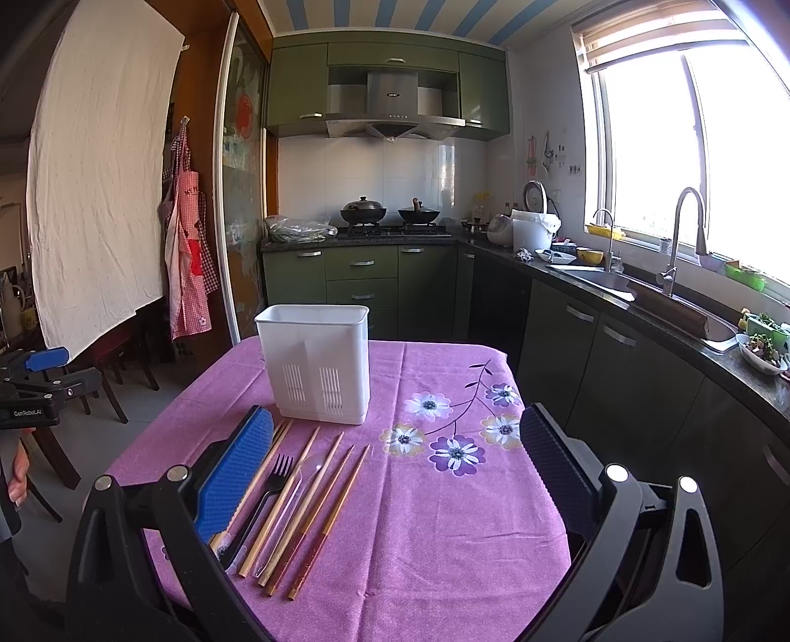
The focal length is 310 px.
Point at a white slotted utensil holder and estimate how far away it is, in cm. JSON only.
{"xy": [316, 363], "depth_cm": 37.4}
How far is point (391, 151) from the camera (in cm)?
213.4
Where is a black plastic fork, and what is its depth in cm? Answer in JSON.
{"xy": [261, 499], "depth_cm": 27.9}
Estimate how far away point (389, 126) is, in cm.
177.8
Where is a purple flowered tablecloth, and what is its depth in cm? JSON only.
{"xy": [444, 518], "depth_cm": 26.8}
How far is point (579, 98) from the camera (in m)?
1.12
